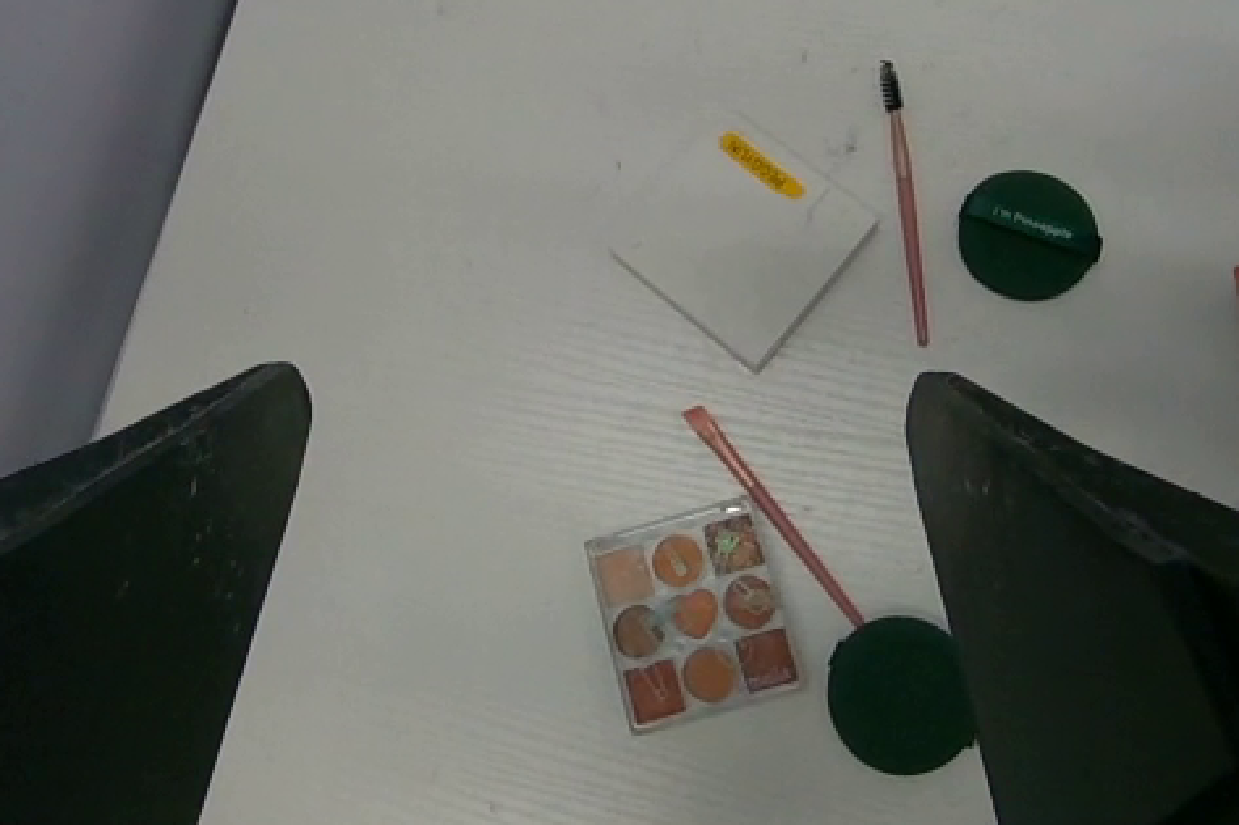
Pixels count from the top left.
The width across the palette at (687,590) works out to 64 millimeters.
The range from the camera to the palette at (687,590) is 374 millimeters.
